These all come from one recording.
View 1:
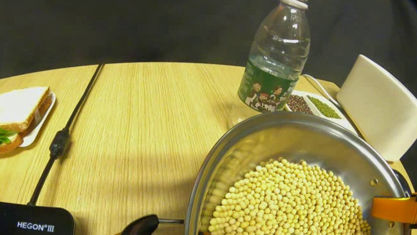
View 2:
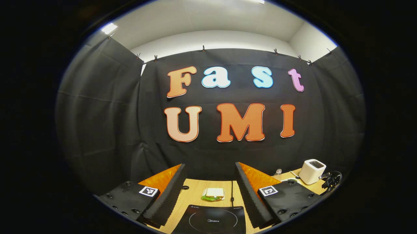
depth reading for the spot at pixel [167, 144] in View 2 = 77 centimetres.
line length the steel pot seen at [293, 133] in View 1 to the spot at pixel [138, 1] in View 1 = 37 centimetres.
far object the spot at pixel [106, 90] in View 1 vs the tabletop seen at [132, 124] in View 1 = The spot at pixel [106, 90] in View 1.
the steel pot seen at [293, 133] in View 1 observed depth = 21 centimetres.
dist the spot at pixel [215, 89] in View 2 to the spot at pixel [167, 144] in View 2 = 60 centimetres.
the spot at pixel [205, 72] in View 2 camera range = 73 centimetres.
